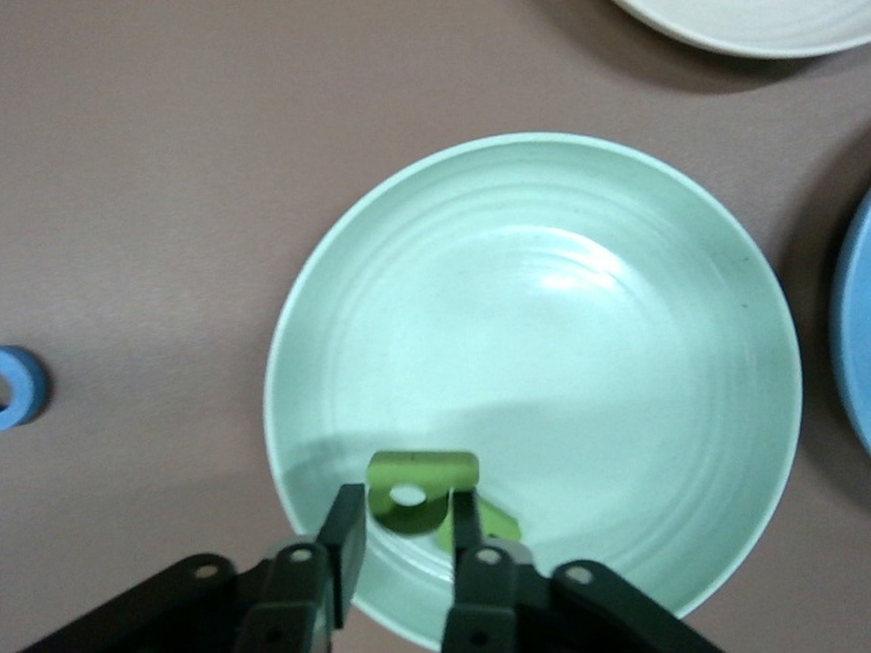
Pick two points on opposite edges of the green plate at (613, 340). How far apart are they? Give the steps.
True span ≈ 19.4 cm
Opposite edges: (286, 300), (800, 413)
Apparent span = √((800 − 286)² + (413 − 300)²) = 526 px
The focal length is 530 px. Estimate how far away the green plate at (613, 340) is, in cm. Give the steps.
Distance = focal length × true span ÷ apparent span = 530 × 19.4 ÷ 526 = 19.5 cm
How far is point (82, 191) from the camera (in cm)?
20.4
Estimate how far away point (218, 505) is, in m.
0.22
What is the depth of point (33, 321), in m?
0.21
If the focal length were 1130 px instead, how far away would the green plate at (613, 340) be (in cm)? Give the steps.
Distance = focal length × true span ÷ apparent span = 1130 × 19.4 ÷ 526 = 41.7 cm
